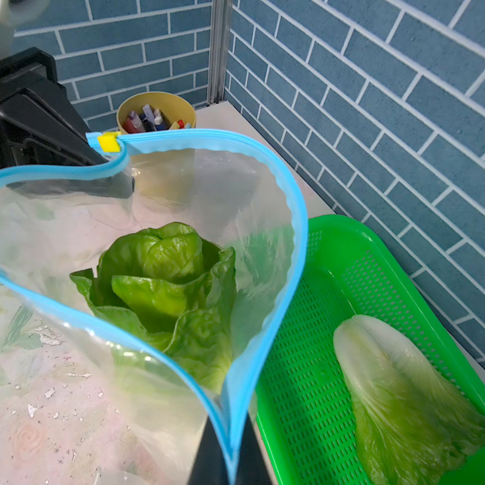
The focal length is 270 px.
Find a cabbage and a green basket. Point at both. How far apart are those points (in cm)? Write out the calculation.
Cabbage: pixel (423, 428), depth ≈ 29.4 cm
Green basket: pixel (355, 280), depth ≈ 44.6 cm
Offset across the image ≈ 13.4 cm
Depth offset = 44.6 - 29.4 = 15.2 cm
Straight-line distance = √(offset across the image² + depth offset²) = √(13.4² + 15.2²) = 20.3 cm
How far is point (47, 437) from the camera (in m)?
0.33
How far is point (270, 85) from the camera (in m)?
0.61
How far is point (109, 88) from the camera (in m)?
0.59
